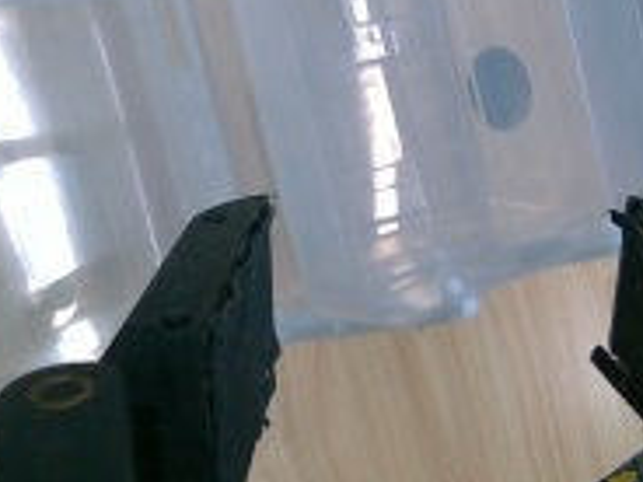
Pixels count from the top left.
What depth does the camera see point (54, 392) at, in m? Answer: 0.069
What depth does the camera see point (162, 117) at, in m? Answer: 0.336
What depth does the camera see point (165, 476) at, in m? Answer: 0.078
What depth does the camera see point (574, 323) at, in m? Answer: 0.457
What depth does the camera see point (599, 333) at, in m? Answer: 0.468
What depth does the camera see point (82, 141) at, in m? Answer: 0.320
